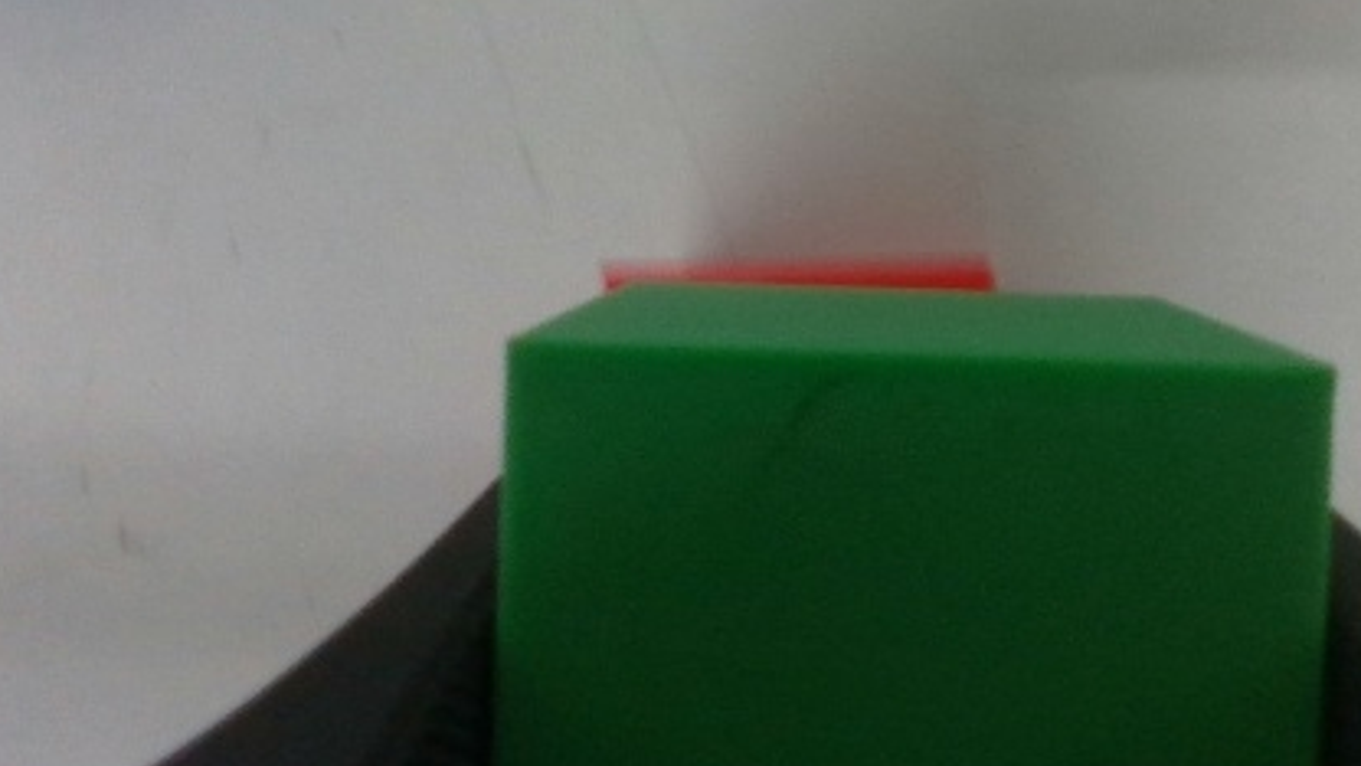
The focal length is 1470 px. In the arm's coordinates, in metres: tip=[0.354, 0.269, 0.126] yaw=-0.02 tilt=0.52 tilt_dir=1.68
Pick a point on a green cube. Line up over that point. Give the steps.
Green cube: pixel (920, 525)
Spot straight below the gripper: (871, 619)
Offset right in the image ≈ 0.004 m
Offset up in the image ≈ 0.009 m
Image right, in the arm's axes = (cos(yaw), sin(yaw)) = (cos(-0.02), sin(-0.02)) = (1.000, -0.020)
Image up, in the arm's axes = (-sin(yaw), cos(yaw)) = (0.020, 1.000)
Move = offset right × image right + offset up × image up = 0.004 × (1.000, -0.020) + 0.009 × (0.020, 1.000) = (0.004, 0.009) m
New position = tip + move = (0.354, 0.269) + (0.004, 0.009) = (0.358, 0.278) m
Length of the move = √(0.004² + 0.009²) = 0.010 m
Lined up before moving (within 0.02 m)? 0.010 < 0.02, so yes
